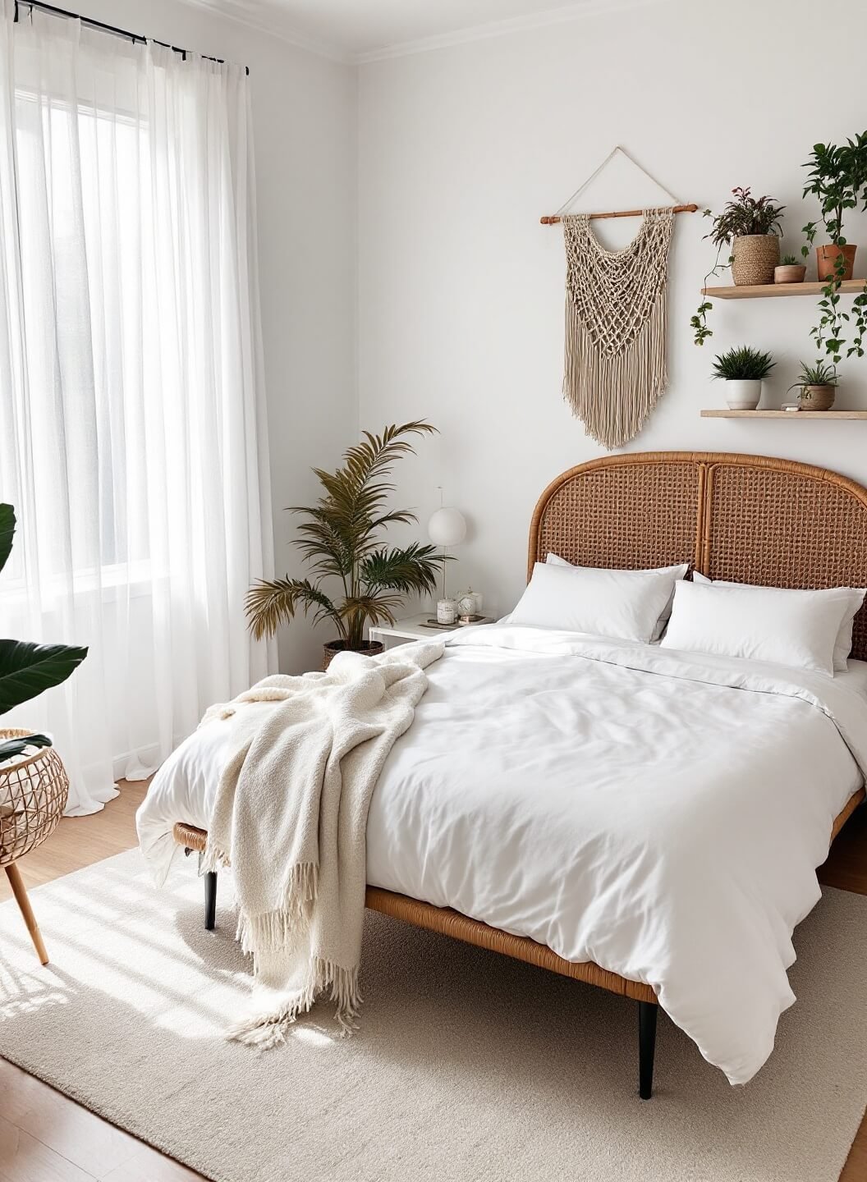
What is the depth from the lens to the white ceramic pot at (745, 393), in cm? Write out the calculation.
Edges: (724, 394), (761, 394)
Real size across the view ≈ 13.3 cm
Size in the image = 761 − 724 = 37 px
Focal length ≈ 1070 px
Distance from the camera = focal length × real size ÷ size in the image = 1070 × 13.3 ÷ 37 = 384.6 cm
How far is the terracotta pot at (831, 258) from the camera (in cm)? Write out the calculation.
Edges: (816, 257), (855, 257)
Real size across the view ≈ 13.2 cm
Size in the image = 855 − 816 = 39 px
Distance from the camera = focal length × real size ÷ size in the image = 1070 × 13.2 ÷ 39 = 362.2 cm
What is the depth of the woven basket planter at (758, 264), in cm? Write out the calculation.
Edges: (755, 234), (755, 286)
Real size across the view ≈ 18.0 cm
Size in the image = 286 − 234 = 52 px
Distance from the camera = focal length × real size ÷ size in the image = 1070 × 18.0 ÷ 52 = 370.4 cm
